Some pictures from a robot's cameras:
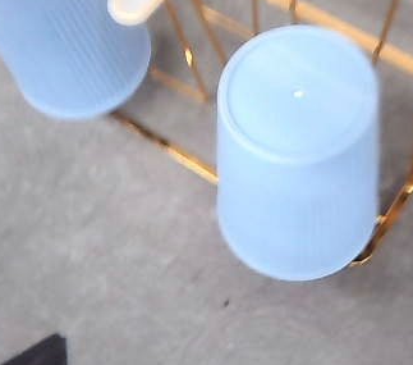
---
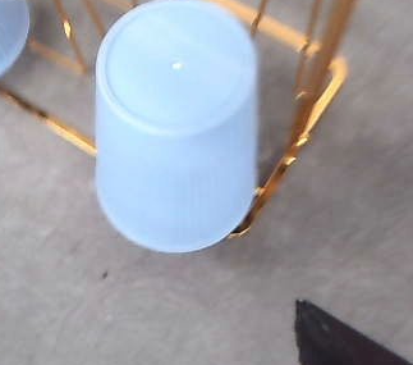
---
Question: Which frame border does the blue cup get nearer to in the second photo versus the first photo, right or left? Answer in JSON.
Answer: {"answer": "left"}

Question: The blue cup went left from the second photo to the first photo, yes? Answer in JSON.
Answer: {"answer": "no"}

